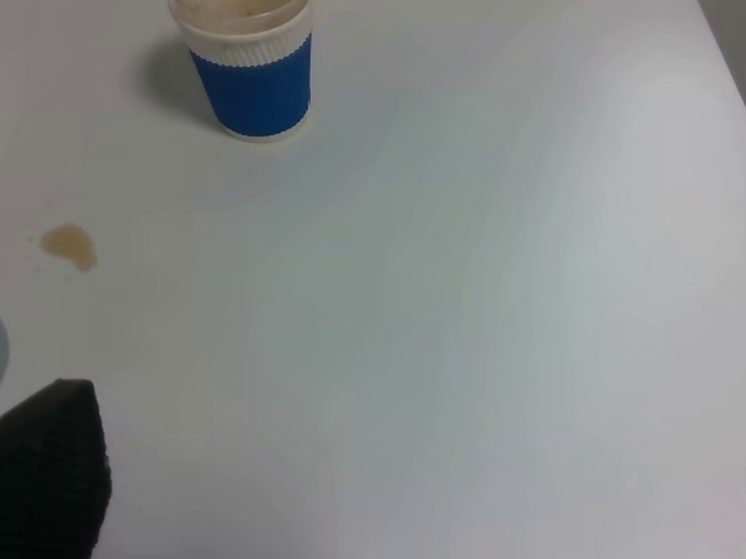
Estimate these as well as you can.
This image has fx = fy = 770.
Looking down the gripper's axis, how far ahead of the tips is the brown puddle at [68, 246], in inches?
About 11.1 in, forward only.
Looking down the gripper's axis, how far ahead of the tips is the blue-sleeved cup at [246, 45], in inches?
About 12.2 in, forward only.
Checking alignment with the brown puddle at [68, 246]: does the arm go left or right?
Looks like left.
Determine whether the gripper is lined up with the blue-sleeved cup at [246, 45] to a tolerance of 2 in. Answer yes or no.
no
